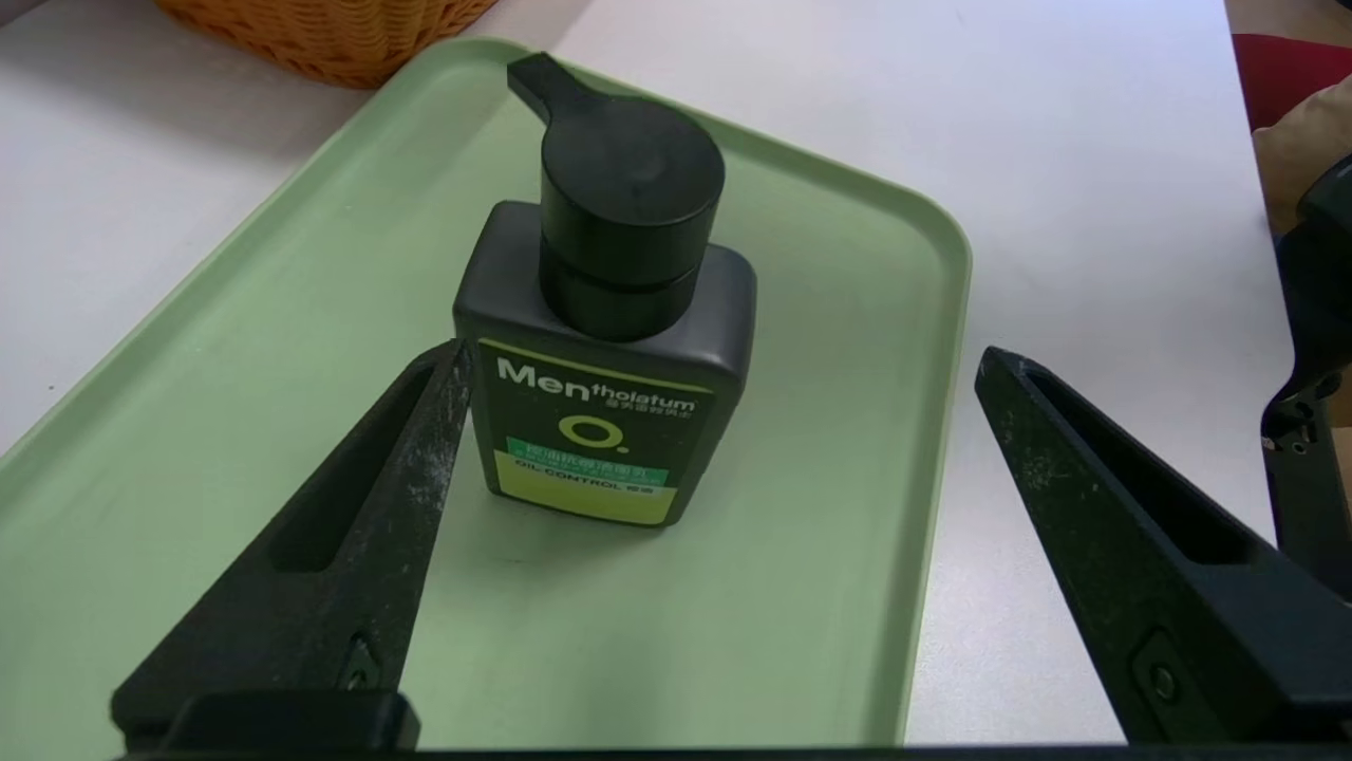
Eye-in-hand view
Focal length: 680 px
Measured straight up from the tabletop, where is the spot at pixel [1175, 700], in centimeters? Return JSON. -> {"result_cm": 14.3}
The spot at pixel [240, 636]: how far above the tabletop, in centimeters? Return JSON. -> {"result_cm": 14.2}
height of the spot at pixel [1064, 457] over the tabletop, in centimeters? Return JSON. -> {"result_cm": 13.7}
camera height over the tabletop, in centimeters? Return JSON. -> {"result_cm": 21.5}
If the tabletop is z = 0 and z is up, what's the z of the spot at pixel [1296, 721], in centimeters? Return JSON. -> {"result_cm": 15.5}
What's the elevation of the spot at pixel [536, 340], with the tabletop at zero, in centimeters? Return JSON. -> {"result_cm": 9.9}
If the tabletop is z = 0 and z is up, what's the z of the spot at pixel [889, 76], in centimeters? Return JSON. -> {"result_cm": 0.0}
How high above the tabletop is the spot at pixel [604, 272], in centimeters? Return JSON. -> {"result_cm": 12.2}
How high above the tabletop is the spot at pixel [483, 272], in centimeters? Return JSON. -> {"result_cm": 10.2}
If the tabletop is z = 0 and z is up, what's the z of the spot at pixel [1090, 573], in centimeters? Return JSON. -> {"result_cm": 13.5}
